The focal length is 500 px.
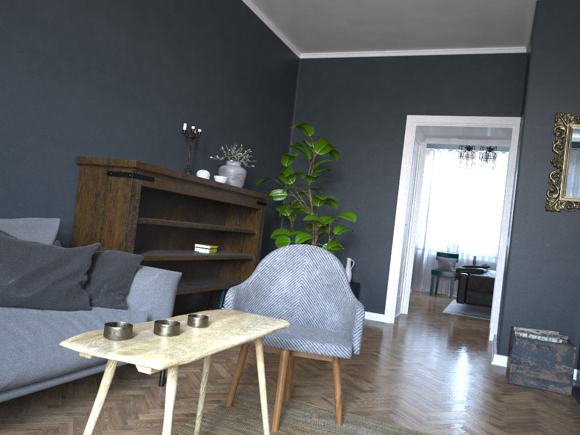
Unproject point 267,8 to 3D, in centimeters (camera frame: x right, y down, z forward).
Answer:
(-22, -212, 489)

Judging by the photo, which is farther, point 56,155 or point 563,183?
point 563,183

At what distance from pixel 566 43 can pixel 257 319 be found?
362 centimetres

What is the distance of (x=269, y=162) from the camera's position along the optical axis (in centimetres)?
556

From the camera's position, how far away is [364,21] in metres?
4.94

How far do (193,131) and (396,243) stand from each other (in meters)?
2.63

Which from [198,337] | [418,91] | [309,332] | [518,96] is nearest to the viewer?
[198,337]

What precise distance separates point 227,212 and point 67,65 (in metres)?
2.09

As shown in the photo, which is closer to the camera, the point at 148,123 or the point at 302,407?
the point at 302,407

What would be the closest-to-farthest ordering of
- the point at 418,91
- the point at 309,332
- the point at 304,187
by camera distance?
the point at 309,332
the point at 418,91
the point at 304,187

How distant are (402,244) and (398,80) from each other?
183cm

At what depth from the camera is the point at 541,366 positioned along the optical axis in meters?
3.38

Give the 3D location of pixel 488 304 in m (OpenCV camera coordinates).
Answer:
(2.65, 1.06, 6.71)

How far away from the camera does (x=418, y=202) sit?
20.8 feet

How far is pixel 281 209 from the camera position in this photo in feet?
15.8

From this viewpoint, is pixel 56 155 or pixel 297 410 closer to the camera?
pixel 297 410

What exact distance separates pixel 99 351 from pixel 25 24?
7.24 ft

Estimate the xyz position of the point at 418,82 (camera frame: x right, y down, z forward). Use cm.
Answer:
(141, -157, 550)

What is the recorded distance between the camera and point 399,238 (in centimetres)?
545

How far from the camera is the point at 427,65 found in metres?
5.47

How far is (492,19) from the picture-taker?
458 cm

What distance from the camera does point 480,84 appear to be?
207 inches

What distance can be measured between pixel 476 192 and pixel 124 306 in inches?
329
